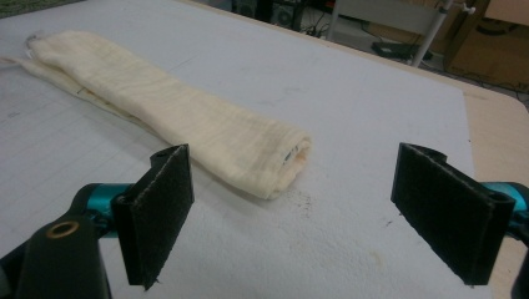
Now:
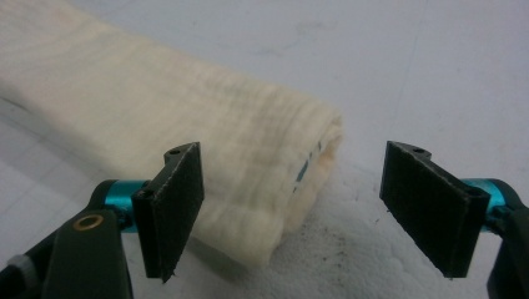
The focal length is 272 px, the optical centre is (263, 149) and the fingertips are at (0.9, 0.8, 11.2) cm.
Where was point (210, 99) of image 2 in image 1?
[236, 125]
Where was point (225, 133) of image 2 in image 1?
[247, 140]
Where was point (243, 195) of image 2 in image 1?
[257, 165]
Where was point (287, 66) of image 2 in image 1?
[278, 111]
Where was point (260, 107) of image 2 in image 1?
[266, 129]
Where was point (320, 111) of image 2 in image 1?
[298, 131]
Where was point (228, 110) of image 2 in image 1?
[249, 130]
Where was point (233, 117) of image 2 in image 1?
[252, 133]
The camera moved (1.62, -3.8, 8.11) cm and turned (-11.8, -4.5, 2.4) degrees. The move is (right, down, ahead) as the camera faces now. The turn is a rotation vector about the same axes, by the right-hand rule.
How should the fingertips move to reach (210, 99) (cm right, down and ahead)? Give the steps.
Same point in image 1: (236, 125)
Lens distortion: small
Corrected for the turn = (236, 125) rotated by (11.8, 4.5, -2.4) degrees = (255, 68)
Shift in x = 255 − 210 = 45 px
Pixels from centre = 255 − 263 = -8 px
Depth = (focal length × move right − pixels from centre × move ahead) / shift = (272 × 1.62 − (-8) × 8.11) / 45 = (440.64 − (-64.88)) / 45 = 505.52 / 45 = 11.2 cm
Right of the camera = (x − centre x) × depth / focal length = (210 − 263) × 11.2 / 272 = -2.2 cm
Down from the camera = (y − centre y) × depth / focal length = (99 − 149) × 11.2 / 272 = -2.1 cm
From the fingertips = (right, down, depth) − fingertips = (-2.2, -2.1, 11.2) − (0.9, 0.8, 11.2) = (-3.1, -2.9, 0.0) cm
Between the fingers? no
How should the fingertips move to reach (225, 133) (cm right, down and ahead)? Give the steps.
Same point in image 1: (247, 140)
Lens distortion: small
Corrected for the turn = (247, 140) rotated by (11.8, 4.5, -2.4) degrees = (267, 83)
Shift in y = 83 − 133 = -50 px
Pixels from centre = 83 − 149 = -66 px
Depth = (focal length × move down − pixels from centre × move ahead) / shift = (272 × (-3.8) − (-66) × 8.11) / (-50) = (-1033.6 − (-535.26)) / (-50) = -498.34 / (-50) = 10.0 cm
Right of the camera = (x − centre x) × depth / focal length = (225 − 263) × 10.0 / 272 = -1.4 cm
Down from the camera = (y − centre y) × depth / focal length = (133 − 149) × 10.0 / 272 = -0.6 cm
From the fingertips = (right, down, depth) − fingertips = (-1.4, -0.6, 10.0) − (0.9, 0.8, 11.2) = (-2.3, -1.4, -1.2) cm
Between the fingers? maybe
